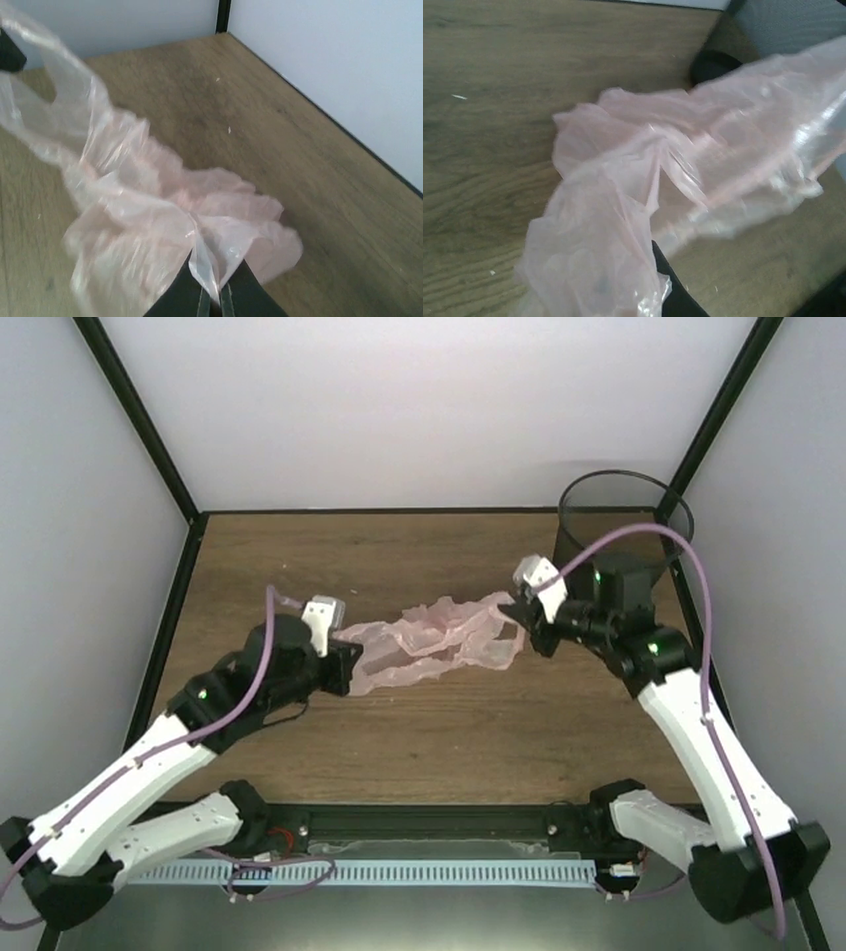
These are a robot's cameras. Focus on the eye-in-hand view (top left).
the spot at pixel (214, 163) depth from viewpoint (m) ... 0.489
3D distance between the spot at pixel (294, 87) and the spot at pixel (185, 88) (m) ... 0.306
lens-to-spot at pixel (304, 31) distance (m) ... 0.618
